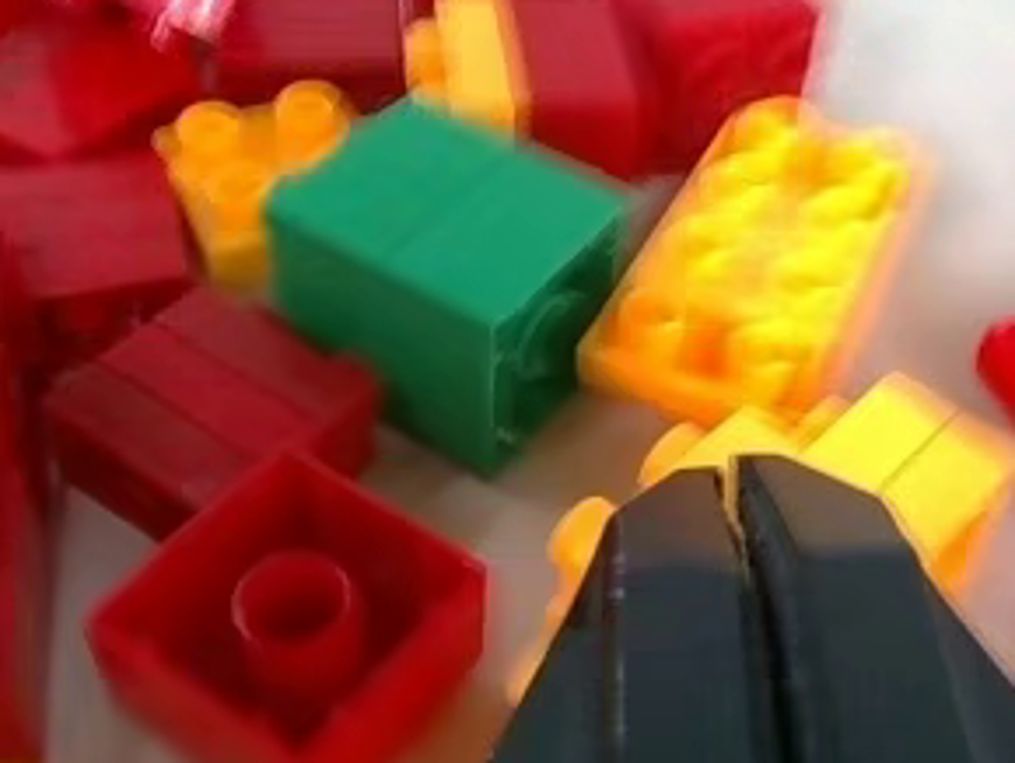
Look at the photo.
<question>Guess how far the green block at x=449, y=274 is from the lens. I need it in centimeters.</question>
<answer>16.3 cm.</answer>
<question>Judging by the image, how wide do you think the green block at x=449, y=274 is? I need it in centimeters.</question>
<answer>4.2 cm.</answer>
